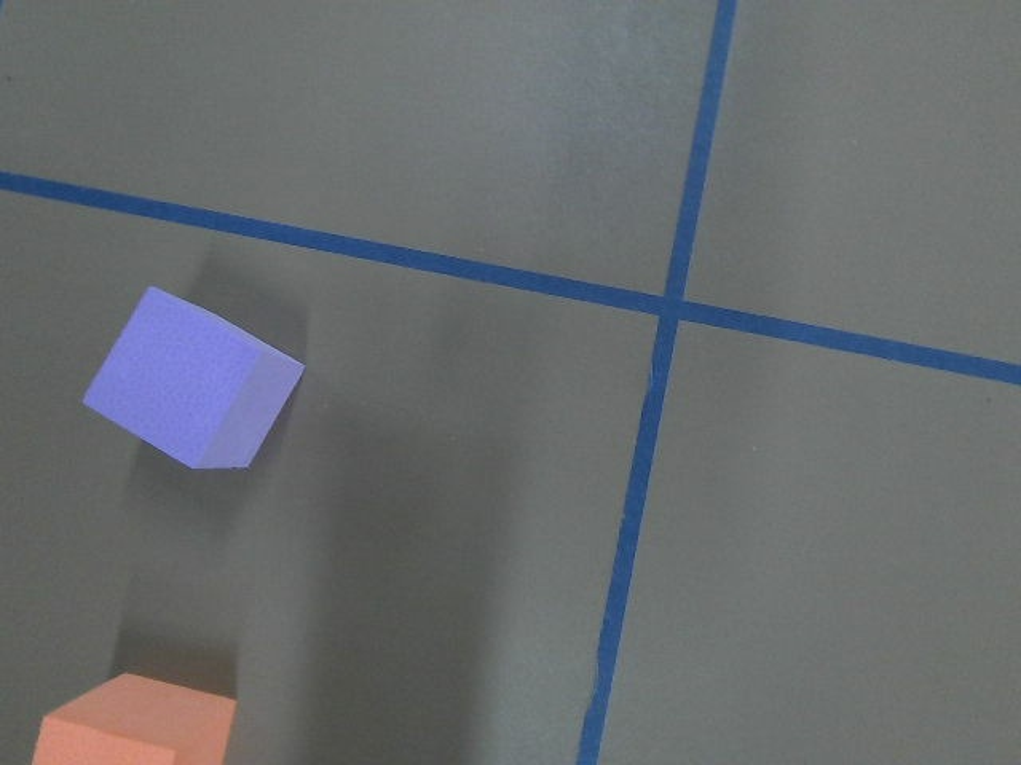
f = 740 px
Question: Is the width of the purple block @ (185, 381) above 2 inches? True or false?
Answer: true

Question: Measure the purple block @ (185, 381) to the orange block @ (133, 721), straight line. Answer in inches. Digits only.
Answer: 6.1

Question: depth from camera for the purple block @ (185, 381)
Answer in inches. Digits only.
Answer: 12.9

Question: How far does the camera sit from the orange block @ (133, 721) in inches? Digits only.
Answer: 13.0

